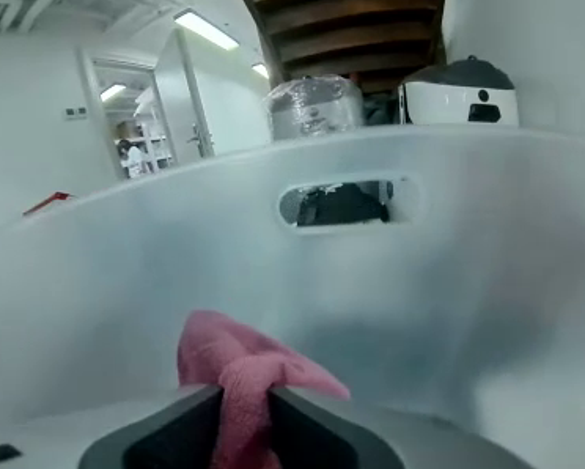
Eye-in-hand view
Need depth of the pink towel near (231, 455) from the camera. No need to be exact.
Looks like 7 centimetres.
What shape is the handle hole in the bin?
A rounded oblong slot
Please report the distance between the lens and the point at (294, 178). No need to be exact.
13 centimetres or so.
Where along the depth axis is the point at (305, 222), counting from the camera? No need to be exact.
Depth: 89 centimetres.
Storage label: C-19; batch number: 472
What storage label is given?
C-19
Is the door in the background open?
Yes, the door in the background is open.
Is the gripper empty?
No, it's holding pink cloth.
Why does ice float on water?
Ice floats because it is less dense than liquid water.
